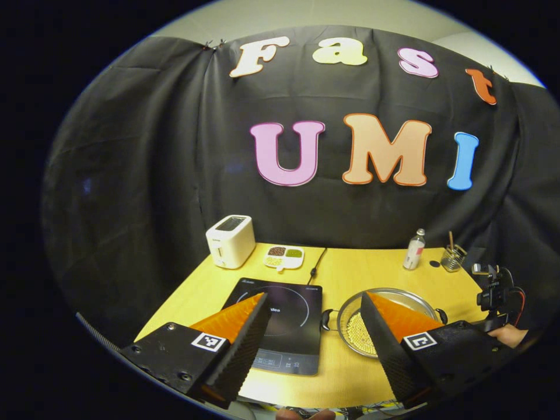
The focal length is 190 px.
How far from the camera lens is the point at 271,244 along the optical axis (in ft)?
2.708

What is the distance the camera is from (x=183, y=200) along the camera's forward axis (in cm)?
78.3

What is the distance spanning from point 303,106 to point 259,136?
0.685 feet

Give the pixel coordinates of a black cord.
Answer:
[314,269]

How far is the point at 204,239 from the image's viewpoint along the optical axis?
0.906 metres

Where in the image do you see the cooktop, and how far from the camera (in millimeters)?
(282, 321), 368 millimeters

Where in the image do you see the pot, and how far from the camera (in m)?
(359, 333), 0.305 m

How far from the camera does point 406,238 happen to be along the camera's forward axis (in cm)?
66.9

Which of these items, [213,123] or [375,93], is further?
[213,123]

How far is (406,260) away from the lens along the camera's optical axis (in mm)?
546

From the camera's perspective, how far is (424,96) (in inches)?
15.86

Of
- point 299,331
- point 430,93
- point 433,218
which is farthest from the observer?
point 433,218

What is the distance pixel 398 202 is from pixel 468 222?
42.3cm

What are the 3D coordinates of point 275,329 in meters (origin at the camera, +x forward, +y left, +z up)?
(0.344, 0.025, -0.306)

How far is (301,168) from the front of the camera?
66.9 cm

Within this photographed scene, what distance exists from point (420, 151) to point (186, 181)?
978 mm

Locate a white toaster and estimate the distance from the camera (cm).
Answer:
(230, 240), 60.6 cm

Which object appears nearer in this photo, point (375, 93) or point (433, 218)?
point (375, 93)

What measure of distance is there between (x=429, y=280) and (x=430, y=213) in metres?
0.325

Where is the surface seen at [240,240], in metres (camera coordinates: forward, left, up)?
(0.662, 0.146, -0.125)

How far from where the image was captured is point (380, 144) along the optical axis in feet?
1.763
